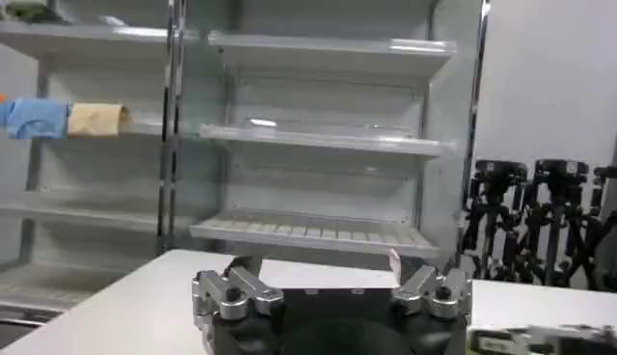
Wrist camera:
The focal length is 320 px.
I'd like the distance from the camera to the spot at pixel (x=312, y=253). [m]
Approx. 1.44 m.
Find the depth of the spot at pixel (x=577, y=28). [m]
Approx. 1.61 m.
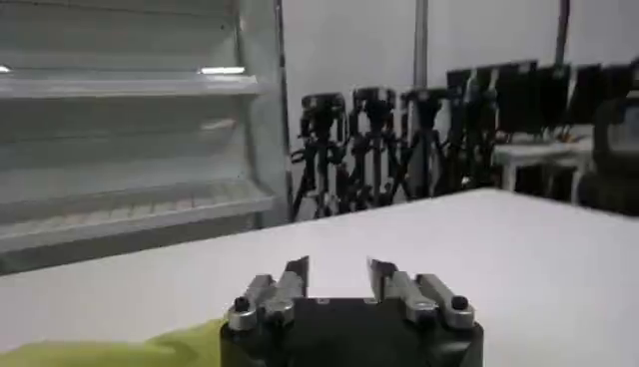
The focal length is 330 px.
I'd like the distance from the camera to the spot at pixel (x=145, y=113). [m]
Approx. 1.18 m.
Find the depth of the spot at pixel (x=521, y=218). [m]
Approx. 0.58 m.
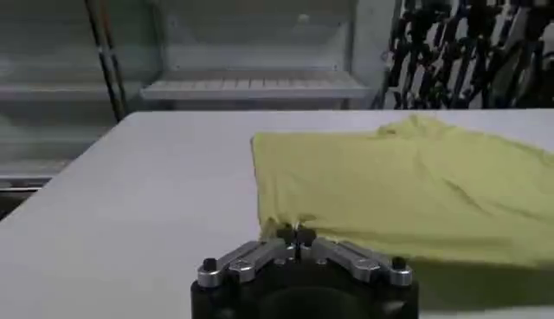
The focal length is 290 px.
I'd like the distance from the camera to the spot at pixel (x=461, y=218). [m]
Approx. 0.36 m.
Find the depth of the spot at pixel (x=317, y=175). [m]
Approx. 0.45 m.
